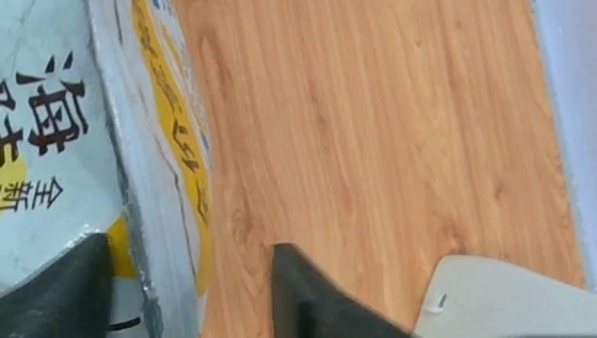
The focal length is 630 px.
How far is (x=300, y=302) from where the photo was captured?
0.346 feet

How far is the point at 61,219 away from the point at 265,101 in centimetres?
31.2

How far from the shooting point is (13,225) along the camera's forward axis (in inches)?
6.16

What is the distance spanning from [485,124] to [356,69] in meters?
0.14

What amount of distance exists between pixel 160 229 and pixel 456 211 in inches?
17.56

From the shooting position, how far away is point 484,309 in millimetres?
469

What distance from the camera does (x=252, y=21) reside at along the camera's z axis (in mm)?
461

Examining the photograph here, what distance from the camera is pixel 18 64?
160 mm

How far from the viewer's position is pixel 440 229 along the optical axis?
1.749 ft

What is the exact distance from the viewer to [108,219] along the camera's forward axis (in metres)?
0.15

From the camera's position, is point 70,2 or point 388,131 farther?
point 388,131

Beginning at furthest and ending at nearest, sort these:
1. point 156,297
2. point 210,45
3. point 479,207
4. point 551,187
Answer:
point 551,187, point 479,207, point 210,45, point 156,297

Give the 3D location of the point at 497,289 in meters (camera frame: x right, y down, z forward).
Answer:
(0.142, 0.087, 0.473)

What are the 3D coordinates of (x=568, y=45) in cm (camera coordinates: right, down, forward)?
(25.3, -11.7, 63.3)

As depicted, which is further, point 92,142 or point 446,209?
point 446,209

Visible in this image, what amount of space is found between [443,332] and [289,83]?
0.718ft

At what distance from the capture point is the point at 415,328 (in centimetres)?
50.3

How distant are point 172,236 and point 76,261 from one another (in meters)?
0.02

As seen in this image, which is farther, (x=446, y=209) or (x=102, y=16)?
(x=446, y=209)

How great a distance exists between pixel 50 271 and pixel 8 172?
59 millimetres

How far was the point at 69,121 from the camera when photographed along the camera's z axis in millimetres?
156

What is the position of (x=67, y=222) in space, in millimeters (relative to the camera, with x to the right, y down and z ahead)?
(-59, 14, 154)

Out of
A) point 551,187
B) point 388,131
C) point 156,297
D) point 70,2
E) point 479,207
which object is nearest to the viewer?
point 156,297
